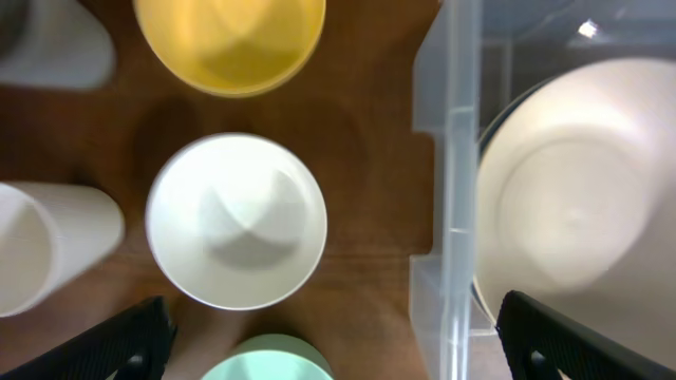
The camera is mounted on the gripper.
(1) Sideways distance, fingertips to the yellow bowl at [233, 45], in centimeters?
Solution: From here, 8.1 cm left.
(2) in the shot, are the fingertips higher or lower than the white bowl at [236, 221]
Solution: In the shot, the fingertips appear lower than the white bowl at [236, 221].
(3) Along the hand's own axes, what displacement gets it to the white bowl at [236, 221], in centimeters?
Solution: Move 8.3 cm left, 7.2 cm down and 16.7 cm forward.
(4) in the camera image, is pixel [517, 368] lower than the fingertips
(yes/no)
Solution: Yes.
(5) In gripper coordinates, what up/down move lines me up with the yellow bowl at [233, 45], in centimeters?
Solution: It's 5.7 cm up.
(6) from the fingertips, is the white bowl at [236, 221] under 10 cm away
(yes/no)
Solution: no
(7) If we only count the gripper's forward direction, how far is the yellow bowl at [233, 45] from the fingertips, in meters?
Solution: It's 0.213 m.
